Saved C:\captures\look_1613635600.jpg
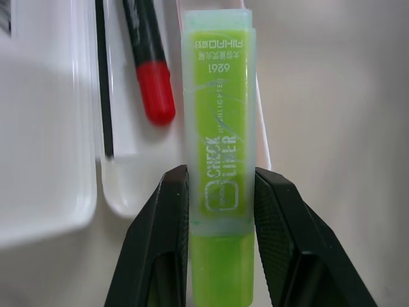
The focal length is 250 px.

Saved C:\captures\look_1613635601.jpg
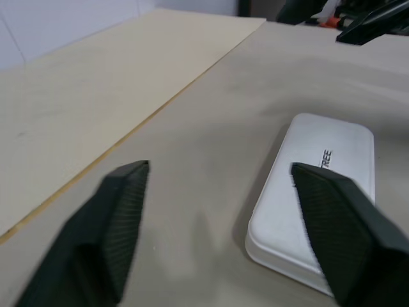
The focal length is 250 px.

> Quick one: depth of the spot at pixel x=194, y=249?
204 millimetres
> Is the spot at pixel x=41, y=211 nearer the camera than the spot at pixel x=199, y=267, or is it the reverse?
the spot at pixel x=199, y=267
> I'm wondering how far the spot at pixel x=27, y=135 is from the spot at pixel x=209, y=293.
325 millimetres
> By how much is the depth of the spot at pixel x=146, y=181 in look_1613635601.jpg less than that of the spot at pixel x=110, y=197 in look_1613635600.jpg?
35 millimetres
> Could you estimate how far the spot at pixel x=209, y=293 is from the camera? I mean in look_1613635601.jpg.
178 millimetres
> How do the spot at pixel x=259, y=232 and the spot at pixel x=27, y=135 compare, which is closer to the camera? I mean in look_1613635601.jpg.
the spot at pixel x=259, y=232
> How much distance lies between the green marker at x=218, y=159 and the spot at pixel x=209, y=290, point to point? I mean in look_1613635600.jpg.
53 millimetres
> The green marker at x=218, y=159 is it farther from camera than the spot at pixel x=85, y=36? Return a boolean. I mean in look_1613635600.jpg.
false
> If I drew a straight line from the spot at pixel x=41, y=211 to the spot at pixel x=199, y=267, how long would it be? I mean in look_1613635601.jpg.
165 millimetres
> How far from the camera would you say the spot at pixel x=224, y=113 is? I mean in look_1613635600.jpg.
87 millimetres
